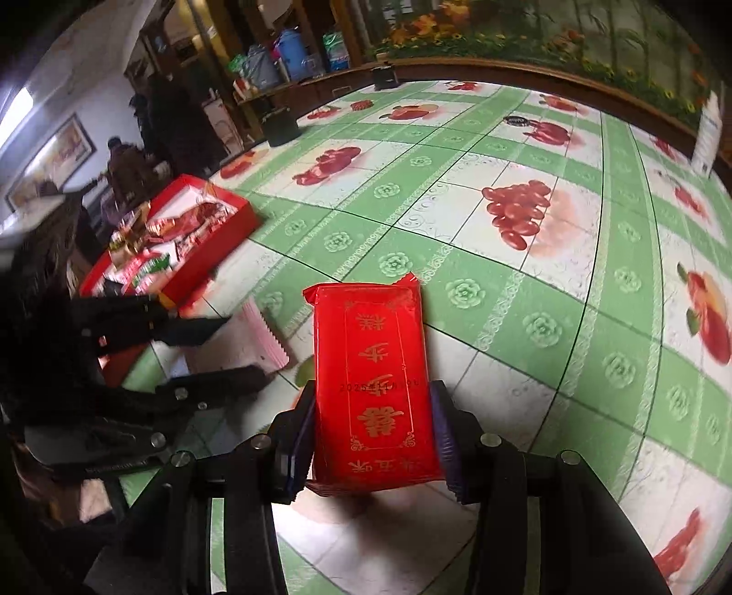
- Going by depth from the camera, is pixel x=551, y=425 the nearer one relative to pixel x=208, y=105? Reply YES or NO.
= YES
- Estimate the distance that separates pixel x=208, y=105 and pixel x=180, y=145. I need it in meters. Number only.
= 0.945
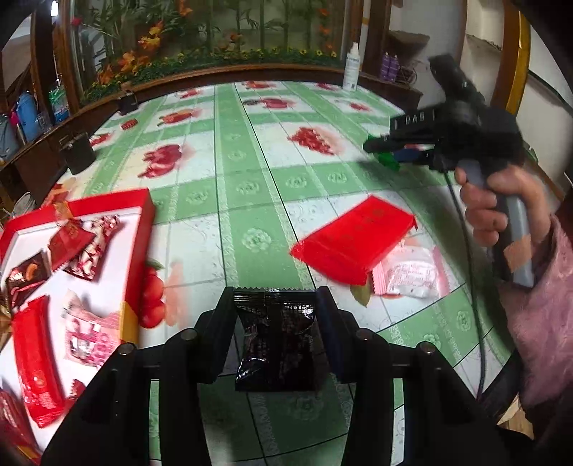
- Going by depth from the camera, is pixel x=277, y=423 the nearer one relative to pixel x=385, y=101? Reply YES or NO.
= YES
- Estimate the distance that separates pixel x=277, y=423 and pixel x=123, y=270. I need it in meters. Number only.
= 0.157
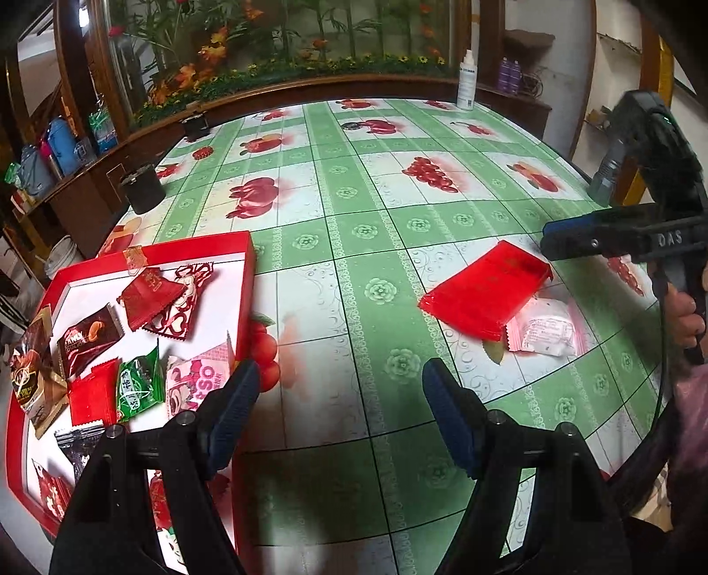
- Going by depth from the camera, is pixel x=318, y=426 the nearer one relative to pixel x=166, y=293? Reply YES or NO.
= YES
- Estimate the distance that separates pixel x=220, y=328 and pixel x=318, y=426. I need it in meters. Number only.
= 0.095
